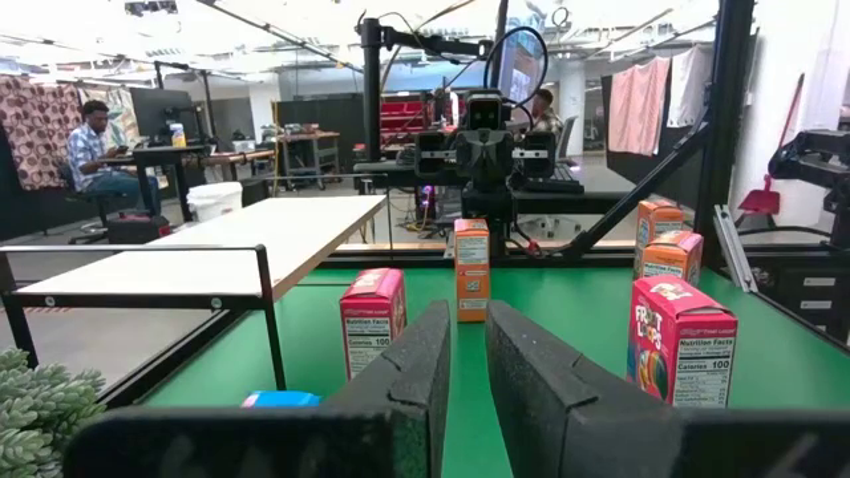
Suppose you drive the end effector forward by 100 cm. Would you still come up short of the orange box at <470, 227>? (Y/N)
N
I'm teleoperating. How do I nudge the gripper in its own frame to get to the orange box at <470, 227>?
right by 4.1 cm, down by 11.2 cm, forward by 42.1 cm
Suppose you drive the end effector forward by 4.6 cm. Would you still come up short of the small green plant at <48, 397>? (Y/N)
Y
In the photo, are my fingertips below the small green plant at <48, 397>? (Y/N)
N
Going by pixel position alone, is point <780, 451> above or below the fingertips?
below
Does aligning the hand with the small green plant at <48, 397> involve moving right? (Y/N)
N
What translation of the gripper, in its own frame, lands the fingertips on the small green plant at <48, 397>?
left by 23.4 cm, down by 11.6 cm, forward by 10.7 cm
